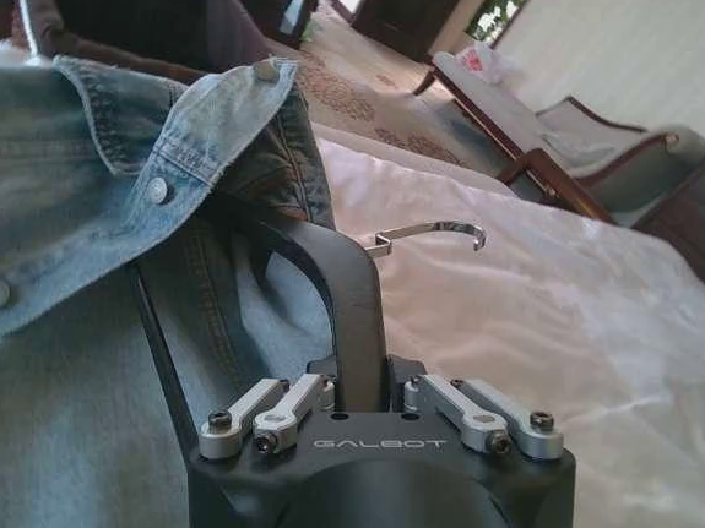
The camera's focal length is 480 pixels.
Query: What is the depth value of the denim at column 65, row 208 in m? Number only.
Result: 0.275
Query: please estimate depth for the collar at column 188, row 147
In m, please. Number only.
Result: 0.278
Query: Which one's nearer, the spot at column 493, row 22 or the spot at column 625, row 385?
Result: spot at column 625, row 385
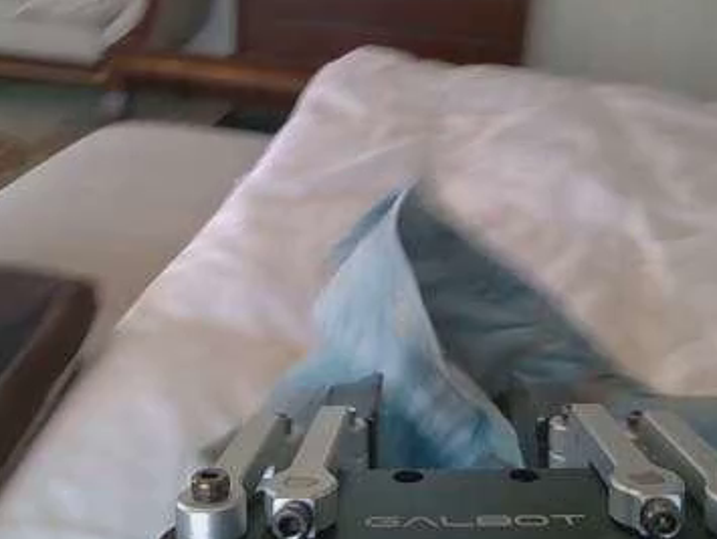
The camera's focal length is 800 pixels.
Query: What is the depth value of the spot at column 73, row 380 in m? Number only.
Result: 0.514
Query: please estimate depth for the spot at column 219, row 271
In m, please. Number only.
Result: 0.654
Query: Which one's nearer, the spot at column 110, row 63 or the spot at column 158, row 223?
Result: spot at column 158, row 223
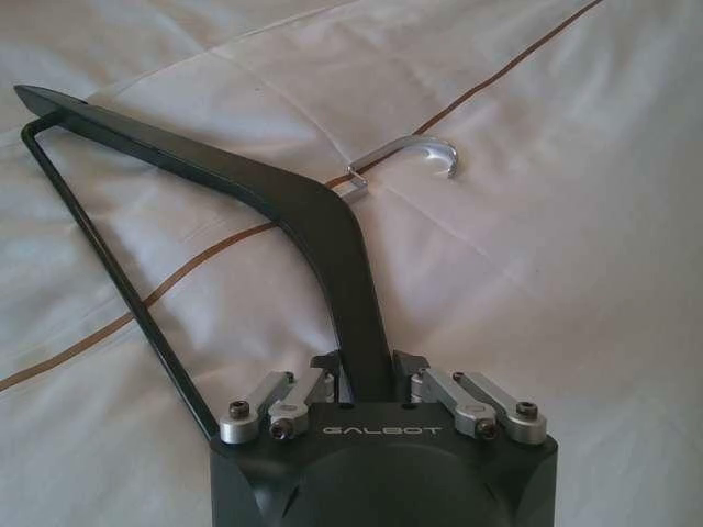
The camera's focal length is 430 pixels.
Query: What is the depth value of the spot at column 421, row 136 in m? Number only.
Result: 0.312
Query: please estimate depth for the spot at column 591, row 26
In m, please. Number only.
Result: 0.389
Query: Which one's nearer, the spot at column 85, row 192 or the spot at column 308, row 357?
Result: spot at column 308, row 357
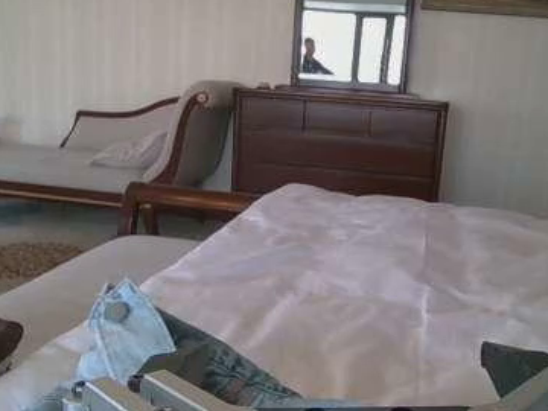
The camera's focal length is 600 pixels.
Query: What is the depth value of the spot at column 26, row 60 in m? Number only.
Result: 3.960
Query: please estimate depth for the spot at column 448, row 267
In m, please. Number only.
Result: 1.117
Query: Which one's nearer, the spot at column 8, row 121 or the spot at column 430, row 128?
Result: spot at column 430, row 128
